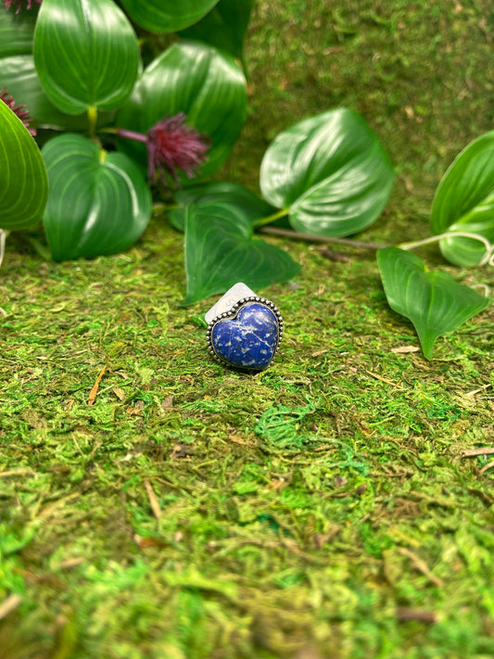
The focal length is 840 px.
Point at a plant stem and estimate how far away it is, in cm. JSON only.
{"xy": [320, 238], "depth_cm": 32.1}
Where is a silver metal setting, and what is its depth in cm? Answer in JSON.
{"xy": [234, 314], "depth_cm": 23.2}
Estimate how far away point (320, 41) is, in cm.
33.7
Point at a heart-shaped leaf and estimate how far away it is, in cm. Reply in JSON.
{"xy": [189, 95], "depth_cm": 30.8}
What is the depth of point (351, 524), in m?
0.193
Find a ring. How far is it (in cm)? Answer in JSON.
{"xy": [244, 329], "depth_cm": 22.8}
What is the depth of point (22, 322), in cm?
25.6
